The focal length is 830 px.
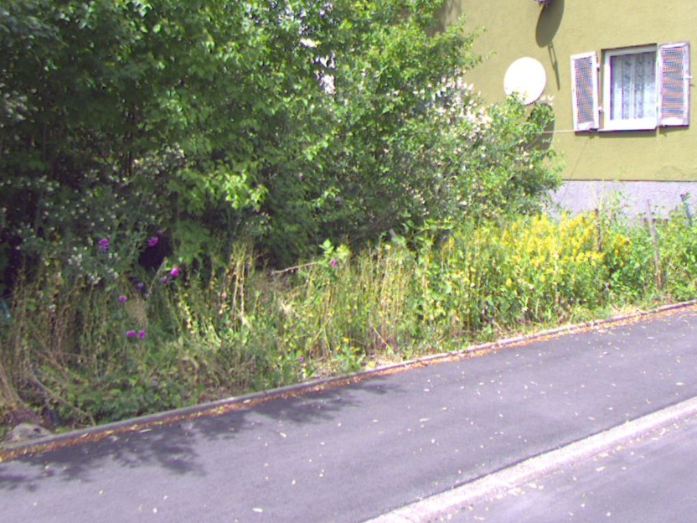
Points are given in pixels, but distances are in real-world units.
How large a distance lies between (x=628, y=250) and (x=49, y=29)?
689 centimetres

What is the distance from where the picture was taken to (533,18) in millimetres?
15316

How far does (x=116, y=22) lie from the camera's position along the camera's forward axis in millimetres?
5502

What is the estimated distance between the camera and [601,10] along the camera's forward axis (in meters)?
14.4

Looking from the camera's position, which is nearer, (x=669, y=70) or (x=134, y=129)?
(x=134, y=129)

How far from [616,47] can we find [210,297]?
10.3 metres

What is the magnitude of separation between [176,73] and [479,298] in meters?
3.37

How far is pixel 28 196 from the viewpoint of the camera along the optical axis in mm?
6868

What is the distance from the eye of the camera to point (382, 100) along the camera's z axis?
876 cm

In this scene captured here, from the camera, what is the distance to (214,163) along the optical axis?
6.61m

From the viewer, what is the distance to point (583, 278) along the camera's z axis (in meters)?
8.89

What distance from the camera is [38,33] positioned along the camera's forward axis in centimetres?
525

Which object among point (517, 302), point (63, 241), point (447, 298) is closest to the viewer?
point (63, 241)

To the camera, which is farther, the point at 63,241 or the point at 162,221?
the point at 162,221

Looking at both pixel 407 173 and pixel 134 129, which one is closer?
pixel 134 129

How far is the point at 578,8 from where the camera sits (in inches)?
577

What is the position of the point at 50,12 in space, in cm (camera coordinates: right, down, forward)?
(-206, -165, 547)

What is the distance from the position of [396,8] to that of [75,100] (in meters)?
3.00

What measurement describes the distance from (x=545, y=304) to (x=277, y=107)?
3.22 meters

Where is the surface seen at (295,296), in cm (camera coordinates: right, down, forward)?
(-44, 26, 661)

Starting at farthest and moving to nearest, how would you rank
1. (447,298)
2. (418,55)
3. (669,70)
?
(669,70)
(418,55)
(447,298)

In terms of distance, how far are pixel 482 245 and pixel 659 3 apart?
7783mm

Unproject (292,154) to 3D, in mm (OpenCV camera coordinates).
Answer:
(-543, -986, 7885)
